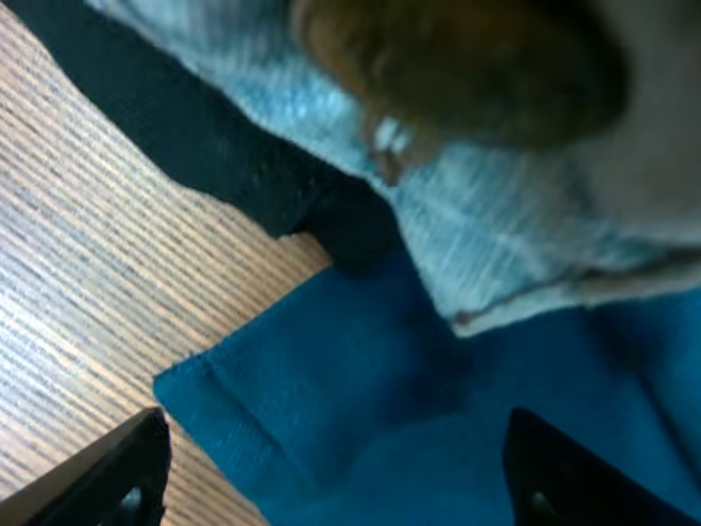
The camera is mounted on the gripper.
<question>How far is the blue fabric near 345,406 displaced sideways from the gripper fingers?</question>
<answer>0.002 m to the right</answer>
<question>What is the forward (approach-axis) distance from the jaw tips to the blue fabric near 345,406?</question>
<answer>About 0.015 m</answer>
